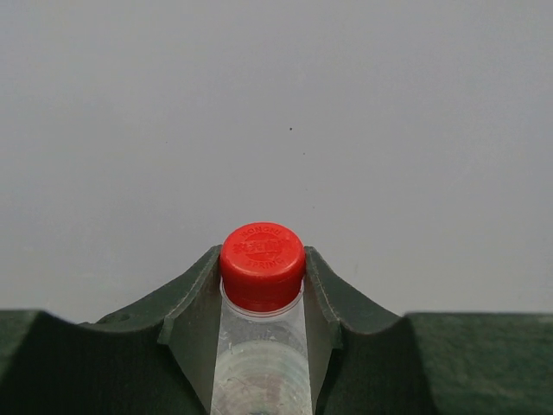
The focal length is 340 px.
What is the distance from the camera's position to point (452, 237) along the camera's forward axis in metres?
0.411

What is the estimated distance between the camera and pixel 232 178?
372 mm

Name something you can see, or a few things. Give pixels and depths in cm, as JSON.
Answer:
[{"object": "red cap", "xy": [262, 264], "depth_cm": 13.1}]

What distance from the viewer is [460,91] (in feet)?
1.164

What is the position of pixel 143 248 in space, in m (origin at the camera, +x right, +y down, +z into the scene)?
(-0.154, 0.042, 0.384)

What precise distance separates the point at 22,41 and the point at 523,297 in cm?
64.5

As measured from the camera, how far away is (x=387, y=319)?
72 mm

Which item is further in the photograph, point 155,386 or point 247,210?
point 247,210

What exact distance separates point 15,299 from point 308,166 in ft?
1.218

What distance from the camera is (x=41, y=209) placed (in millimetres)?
362

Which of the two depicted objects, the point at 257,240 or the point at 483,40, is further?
the point at 483,40

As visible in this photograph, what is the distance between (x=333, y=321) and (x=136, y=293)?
382 mm

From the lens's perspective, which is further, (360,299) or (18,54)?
(18,54)

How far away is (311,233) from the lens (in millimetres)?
396

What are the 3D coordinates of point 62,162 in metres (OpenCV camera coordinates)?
(-0.227, -0.051, 0.351)

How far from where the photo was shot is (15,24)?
0.315 meters

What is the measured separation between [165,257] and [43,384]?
1.207ft

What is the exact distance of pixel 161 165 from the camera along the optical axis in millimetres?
362
